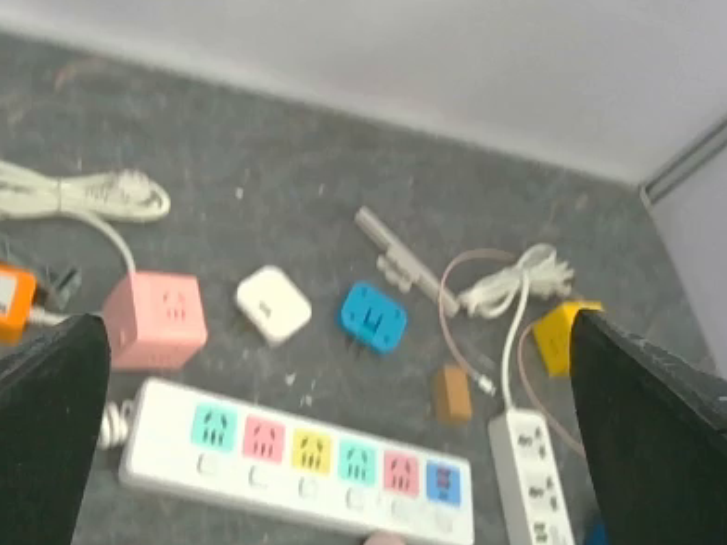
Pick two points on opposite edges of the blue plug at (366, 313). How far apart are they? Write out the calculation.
Actual size ~ 6.4 cm
Edges: (345, 300), (400, 336)
Size in the image = sqrt((400 - 345)**2 + (336 - 300)**2) = 66 px
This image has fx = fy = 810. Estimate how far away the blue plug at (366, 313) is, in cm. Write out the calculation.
Depth = focal length * actual size / size in the image = 810 * 6.4 / 66 = 78.5 cm
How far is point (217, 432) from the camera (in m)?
0.624
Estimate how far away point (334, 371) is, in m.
0.744
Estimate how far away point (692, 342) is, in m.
1.036
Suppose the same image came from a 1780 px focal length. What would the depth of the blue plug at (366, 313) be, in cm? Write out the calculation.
Depth = focal length * actual size / size in the image = 1780 * 6.4 / 66 = 172.6 cm
